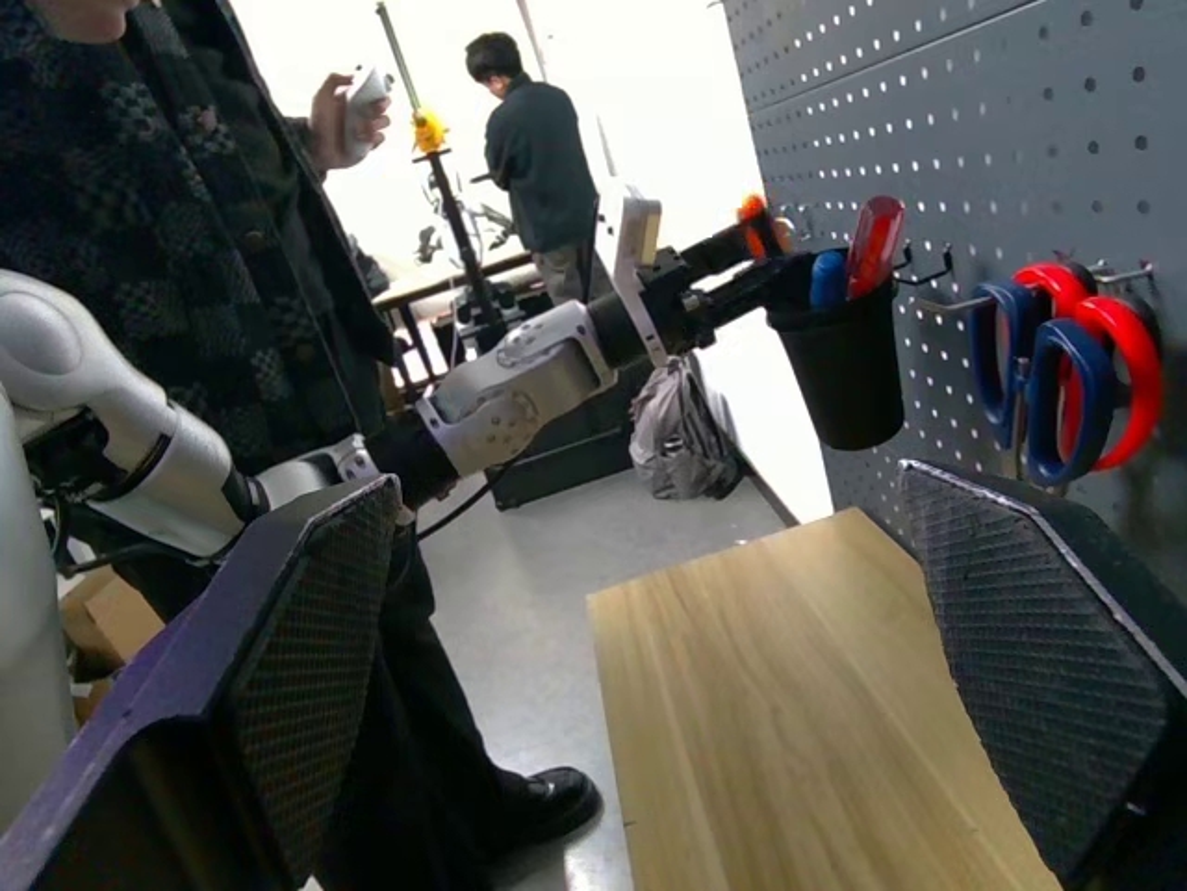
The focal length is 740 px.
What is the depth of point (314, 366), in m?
0.710
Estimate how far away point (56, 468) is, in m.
0.340
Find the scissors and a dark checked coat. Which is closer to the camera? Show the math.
Scissors: at (1052, 390), depth ≈ 31.4 cm
Dark checked coat: at (134, 208), depth ≈ 60.1 cm
Comparison: 31.4 < 60.1
Closer: scissors
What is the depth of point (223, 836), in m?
0.062
